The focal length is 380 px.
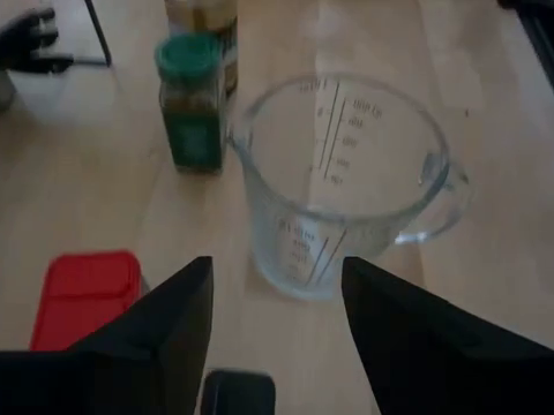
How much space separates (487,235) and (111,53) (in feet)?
1.364

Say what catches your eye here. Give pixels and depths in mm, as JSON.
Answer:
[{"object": "red tin", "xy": [87, 296], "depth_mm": 172}]

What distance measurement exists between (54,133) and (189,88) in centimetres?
17.8

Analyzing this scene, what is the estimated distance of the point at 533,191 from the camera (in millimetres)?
335

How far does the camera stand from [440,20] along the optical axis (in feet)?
1.574

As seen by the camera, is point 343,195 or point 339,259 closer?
point 339,259

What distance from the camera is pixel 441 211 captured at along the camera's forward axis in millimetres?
316

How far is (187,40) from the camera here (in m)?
0.249

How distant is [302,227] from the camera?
7.18 inches

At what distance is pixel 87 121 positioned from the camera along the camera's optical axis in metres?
0.348

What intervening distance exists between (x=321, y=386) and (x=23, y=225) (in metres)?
0.255

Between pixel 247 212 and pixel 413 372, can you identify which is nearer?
pixel 413 372

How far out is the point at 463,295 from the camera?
0.278 m

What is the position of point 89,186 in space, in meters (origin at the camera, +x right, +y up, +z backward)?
(-0.160, 0.018, -0.306)

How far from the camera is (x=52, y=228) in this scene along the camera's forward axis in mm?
281

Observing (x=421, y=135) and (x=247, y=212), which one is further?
(x=247, y=212)

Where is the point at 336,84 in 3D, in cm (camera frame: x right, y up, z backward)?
(3.4, 7.1, -21.9)

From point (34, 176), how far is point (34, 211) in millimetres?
38
